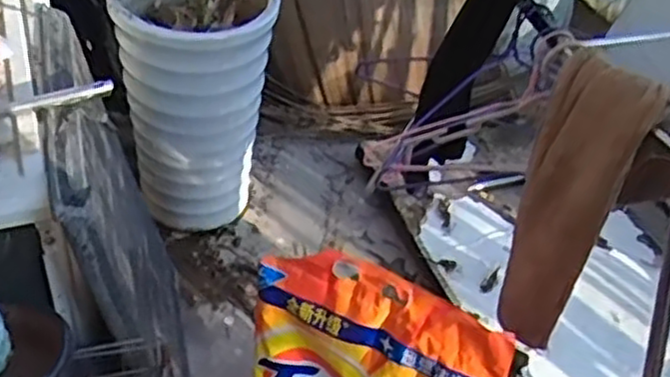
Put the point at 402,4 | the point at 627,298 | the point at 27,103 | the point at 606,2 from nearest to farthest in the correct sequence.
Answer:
the point at 27,103
the point at 627,298
the point at 402,4
the point at 606,2

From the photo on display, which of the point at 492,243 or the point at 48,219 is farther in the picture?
the point at 492,243

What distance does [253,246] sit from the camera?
1.425 meters

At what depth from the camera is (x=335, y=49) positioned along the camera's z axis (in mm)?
1588

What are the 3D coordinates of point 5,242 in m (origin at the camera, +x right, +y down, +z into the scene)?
(-0.329, 0.054, 0.725)

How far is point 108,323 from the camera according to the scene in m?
0.797

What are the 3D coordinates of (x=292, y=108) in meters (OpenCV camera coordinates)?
(-0.098, -0.181, 1.684)

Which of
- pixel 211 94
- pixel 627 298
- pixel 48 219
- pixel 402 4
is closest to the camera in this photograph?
pixel 48 219

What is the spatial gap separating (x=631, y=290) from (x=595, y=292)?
8.1 centimetres

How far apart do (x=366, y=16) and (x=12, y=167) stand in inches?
38.53

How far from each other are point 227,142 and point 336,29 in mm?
396

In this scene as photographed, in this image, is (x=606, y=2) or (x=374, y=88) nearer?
(x=374, y=88)

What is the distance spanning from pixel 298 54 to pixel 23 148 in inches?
36.14

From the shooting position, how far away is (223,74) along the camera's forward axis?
3.962 ft

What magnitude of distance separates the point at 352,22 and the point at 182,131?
48.3 centimetres

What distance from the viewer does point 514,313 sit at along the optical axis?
1.022 meters

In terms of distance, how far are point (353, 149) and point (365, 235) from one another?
24.5cm

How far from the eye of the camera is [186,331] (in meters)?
1.248

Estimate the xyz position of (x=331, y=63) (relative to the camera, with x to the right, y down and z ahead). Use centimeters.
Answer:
(-0.9, -26.9, 160.6)

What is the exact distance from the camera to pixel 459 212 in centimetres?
149.2

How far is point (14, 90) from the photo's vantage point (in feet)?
2.662

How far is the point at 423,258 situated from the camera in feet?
4.624
